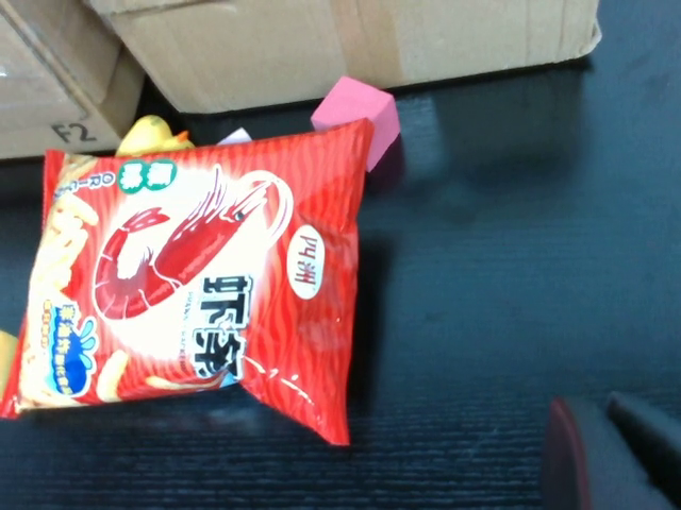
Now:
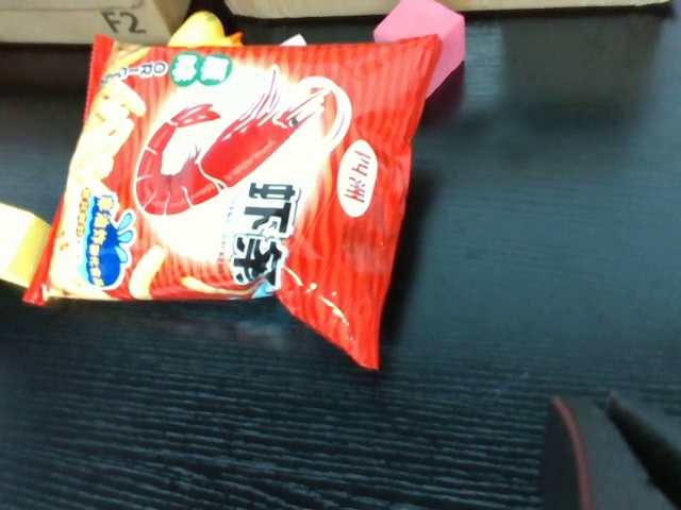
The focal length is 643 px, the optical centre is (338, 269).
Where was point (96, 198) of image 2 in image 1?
[57, 308]
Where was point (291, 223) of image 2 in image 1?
[246, 313]
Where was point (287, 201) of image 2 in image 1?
[241, 292]
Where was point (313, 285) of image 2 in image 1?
[275, 370]
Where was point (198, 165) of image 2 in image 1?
[152, 266]
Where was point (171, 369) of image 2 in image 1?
[148, 468]
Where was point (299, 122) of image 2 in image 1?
[245, 215]
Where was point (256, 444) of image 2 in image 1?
out of view
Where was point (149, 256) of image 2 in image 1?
[113, 360]
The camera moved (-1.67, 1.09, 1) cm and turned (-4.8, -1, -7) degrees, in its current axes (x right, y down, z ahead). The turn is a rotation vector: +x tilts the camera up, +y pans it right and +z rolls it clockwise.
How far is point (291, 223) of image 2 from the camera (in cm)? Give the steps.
In image 1: (246, 313)
Lens distortion: small
Corrected for the turn = (246, 313) rotated by (4.8, 1, 7) degrees = (256, 248)
Shift in x = 256 − 291 = -35 px
Pixels from centre = 256 − 338 = -82 px
Depth = (focal length × move right − pixels from centre × move ahead) / shift = (643 × (-1.67) − (-82) × 1) / (-35) = (-1073.81 − (-82)) / (-35) = -991.81 / (-35) = 28.3 cm
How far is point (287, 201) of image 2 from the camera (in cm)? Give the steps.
In image 1: (241, 292)
Lens distortion: small
Corrected for the turn = (241, 292) rotated by (4.8, 1, 7) degrees = (254, 227)
Shift in x = 254 − 287 = -33 px
Pixels from centre = 254 − 338 = -84 px
Depth = (focal length × move right − pixels from centre × move ahead) / shift = (643 × (-1.67) − (-84) × 1) / (-33) = (-1073.81 − (-84)) / (-33) = -989.81 / (-33) = 30.0 cm
